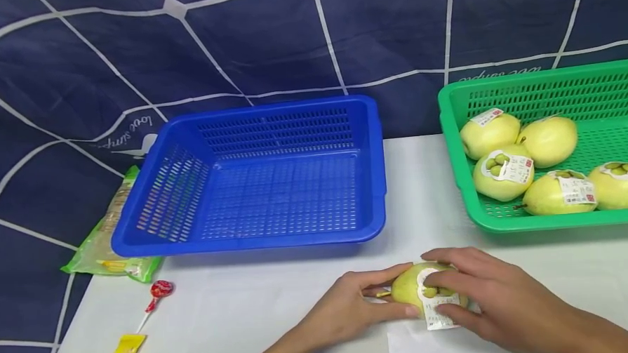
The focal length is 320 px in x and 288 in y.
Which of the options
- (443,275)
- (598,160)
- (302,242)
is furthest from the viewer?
(598,160)

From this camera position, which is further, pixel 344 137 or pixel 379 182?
pixel 344 137

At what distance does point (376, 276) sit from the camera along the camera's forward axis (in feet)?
1.169

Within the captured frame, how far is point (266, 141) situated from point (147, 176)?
18.9 centimetres

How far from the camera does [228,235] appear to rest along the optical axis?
522 millimetres

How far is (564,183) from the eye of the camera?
0.347 meters

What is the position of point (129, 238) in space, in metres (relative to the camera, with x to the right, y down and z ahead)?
(-0.232, 0.089, 0.443)

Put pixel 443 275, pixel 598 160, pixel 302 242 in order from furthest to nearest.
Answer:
pixel 598 160 > pixel 302 242 > pixel 443 275

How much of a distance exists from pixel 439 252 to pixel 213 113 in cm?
42.9

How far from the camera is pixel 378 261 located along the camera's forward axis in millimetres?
432

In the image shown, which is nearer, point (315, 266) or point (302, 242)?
point (302, 242)

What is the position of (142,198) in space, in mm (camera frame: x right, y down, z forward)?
(-233, 35, 482)

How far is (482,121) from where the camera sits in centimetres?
44.2

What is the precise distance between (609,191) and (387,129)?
0.326 metres

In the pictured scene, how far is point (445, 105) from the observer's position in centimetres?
43.6

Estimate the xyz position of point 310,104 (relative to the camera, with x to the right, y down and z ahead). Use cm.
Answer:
(-0.3, -12.6, 52.6)

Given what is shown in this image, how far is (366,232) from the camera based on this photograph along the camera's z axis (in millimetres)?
349

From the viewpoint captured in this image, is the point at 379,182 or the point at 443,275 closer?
the point at 443,275

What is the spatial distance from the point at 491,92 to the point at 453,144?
143 mm

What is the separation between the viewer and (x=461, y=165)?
0.372 meters

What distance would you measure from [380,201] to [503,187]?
0.172m

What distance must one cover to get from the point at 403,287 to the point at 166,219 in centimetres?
36.0

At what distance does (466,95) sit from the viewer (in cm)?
46.4
